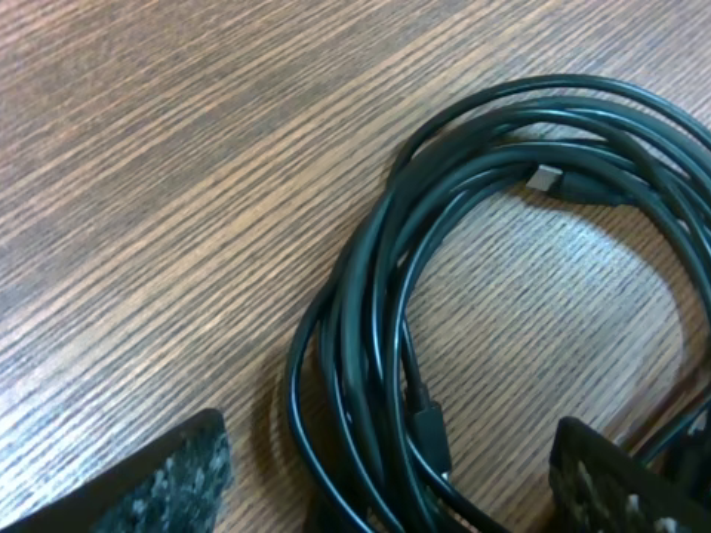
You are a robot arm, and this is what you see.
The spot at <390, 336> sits 105 millimetres from the camera.
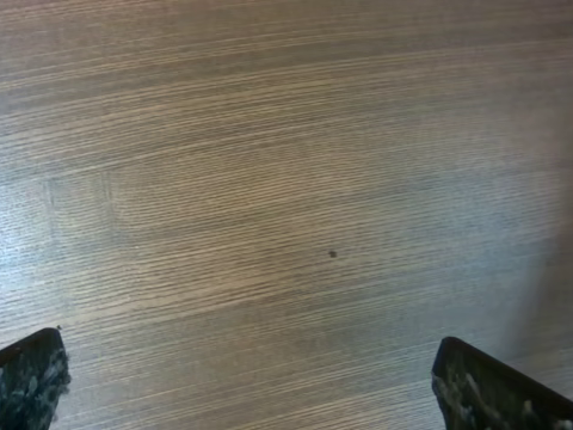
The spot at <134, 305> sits 242 millimetres from the camera.
